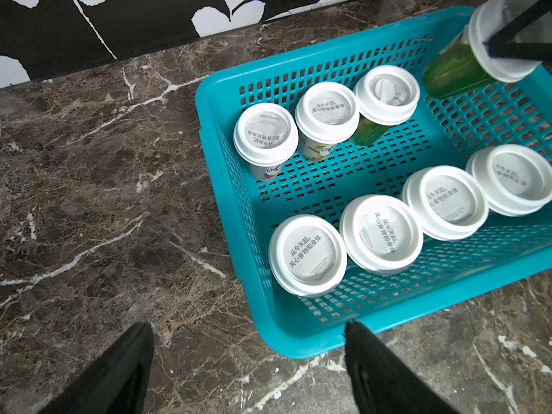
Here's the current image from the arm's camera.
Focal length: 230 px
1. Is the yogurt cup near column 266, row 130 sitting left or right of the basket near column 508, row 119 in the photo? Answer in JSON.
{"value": "left"}
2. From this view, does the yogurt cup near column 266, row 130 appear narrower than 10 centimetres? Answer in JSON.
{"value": true}
